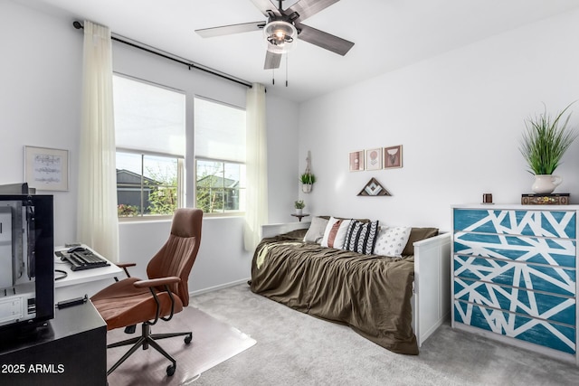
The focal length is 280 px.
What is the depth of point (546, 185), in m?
2.268
